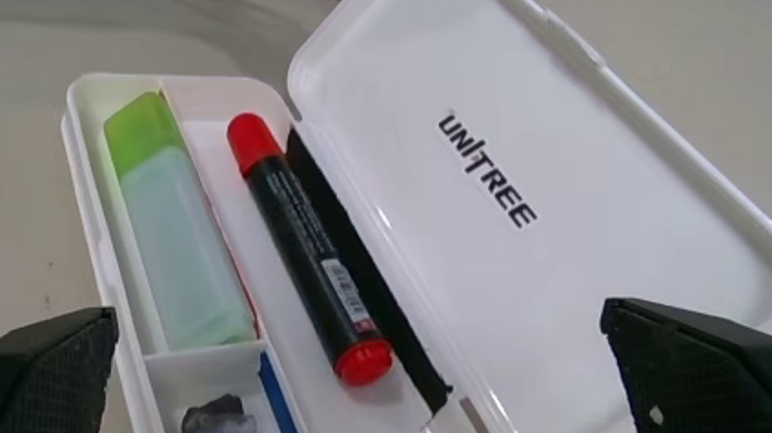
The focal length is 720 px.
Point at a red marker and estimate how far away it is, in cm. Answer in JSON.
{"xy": [357, 348], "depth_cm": 22.1}
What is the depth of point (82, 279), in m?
0.243
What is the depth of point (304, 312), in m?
0.244
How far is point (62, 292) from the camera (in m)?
0.237
